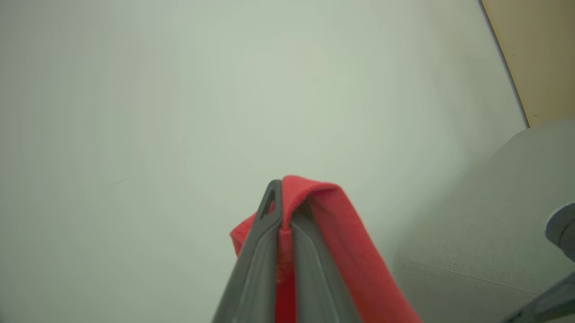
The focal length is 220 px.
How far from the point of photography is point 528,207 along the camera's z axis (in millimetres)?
487

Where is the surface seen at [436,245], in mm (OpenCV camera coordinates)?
(388, 234, 560)

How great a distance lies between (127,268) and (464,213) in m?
0.92

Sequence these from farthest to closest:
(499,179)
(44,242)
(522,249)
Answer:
(499,179) > (44,242) > (522,249)

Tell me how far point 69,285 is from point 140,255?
21.0 cm

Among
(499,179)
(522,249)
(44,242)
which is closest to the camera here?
(522,249)

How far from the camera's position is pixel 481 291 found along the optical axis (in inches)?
16.78

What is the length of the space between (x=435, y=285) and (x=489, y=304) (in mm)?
123

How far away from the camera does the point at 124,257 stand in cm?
55.0

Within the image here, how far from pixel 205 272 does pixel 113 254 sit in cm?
23.7

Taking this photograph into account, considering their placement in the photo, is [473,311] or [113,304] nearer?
[473,311]

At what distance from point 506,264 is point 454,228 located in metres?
0.16

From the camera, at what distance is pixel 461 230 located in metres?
0.55

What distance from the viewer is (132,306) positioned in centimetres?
57.8

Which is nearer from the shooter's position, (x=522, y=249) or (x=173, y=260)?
(x=522, y=249)

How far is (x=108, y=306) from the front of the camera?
560 mm

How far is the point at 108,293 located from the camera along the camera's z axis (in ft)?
1.85

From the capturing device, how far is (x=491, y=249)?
0.45 m

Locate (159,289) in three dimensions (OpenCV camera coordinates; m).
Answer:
(-0.360, 0.380, 0.607)

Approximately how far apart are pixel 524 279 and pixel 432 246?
20.5 centimetres

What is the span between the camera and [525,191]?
547 millimetres

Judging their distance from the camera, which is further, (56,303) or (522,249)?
(56,303)

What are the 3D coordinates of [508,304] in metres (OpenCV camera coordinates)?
(0.416, 0.281, 0.380)
